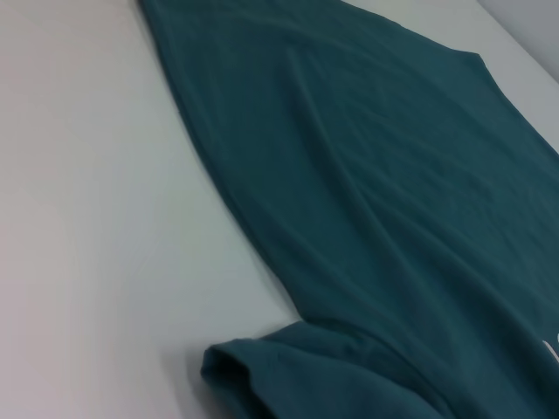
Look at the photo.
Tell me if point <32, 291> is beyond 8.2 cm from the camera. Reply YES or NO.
YES
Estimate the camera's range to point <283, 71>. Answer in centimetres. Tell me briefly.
42.8 cm, roughly.
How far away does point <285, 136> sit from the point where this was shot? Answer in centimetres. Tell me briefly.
I'd estimate 35.8 cm.
